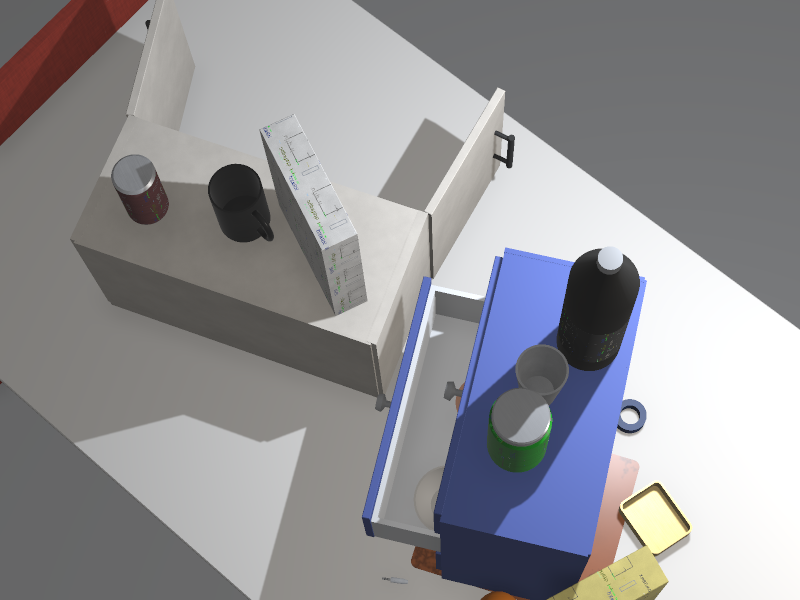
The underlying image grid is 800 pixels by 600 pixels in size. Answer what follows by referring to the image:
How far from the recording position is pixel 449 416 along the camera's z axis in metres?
2.376

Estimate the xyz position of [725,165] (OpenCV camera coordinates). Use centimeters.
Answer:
(74.1, -30.6, 348.5)

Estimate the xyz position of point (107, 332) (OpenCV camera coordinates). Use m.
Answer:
(-0.499, 0.055, 2.608)

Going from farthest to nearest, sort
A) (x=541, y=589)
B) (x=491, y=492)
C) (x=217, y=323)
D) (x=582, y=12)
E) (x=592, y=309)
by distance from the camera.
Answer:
1. (x=582, y=12)
2. (x=217, y=323)
3. (x=541, y=589)
4. (x=491, y=492)
5. (x=592, y=309)

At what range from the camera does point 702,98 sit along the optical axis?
3544 millimetres

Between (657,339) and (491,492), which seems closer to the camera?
(491,492)

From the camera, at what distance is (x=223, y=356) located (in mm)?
2587

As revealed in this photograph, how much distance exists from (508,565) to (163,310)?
739mm

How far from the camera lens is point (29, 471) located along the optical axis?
3292 millimetres

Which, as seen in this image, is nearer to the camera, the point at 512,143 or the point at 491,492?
the point at 491,492

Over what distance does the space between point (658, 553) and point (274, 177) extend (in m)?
0.852

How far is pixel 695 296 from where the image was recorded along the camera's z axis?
8.519ft

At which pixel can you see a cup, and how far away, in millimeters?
(542,370), 2071 millimeters

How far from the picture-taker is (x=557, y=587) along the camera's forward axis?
227.0 cm

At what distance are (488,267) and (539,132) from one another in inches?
38.39

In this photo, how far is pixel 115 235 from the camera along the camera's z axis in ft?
7.747

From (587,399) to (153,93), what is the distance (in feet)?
3.046

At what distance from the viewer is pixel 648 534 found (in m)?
2.456
